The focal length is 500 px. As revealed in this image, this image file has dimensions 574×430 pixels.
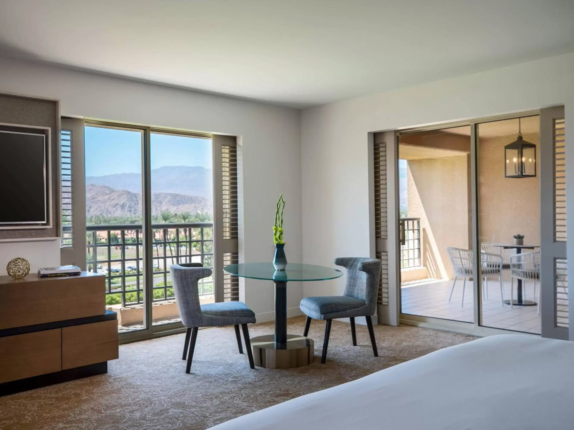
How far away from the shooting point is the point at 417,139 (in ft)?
18.1

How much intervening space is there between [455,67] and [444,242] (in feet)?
5.90

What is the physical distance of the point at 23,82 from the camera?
13.7 feet

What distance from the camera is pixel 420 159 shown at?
18.2 feet

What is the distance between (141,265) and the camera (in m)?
5.09

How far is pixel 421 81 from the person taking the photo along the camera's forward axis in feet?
16.5

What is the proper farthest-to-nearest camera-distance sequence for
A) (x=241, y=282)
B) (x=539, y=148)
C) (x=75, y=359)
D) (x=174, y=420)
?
1. (x=241, y=282)
2. (x=539, y=148)
3. (x=75, y=359)
4. (x=174, y=420)

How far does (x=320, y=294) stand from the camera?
20.1 ft

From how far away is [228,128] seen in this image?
562cm

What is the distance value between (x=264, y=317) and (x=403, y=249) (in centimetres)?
178

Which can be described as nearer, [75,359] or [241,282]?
[75,359]

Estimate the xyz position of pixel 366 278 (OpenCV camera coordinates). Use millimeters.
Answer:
(703, 566, 4483)

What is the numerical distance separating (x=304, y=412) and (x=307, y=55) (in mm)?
3225

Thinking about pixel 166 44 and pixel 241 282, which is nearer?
pixel 166 44

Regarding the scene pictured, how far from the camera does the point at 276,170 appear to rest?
6.08m

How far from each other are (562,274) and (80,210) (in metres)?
4.29

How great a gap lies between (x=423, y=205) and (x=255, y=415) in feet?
14.2

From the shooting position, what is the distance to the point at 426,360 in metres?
2.03

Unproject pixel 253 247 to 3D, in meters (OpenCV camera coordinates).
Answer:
(-0.39, 0.37, 5.82)

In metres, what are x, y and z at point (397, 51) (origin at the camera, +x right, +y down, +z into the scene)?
(0.88, -1.31, 4.05)

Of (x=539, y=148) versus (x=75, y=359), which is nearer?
(x=75, y=359)

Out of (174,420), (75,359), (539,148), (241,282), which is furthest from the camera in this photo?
(241,282)

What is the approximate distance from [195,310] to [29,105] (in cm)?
213
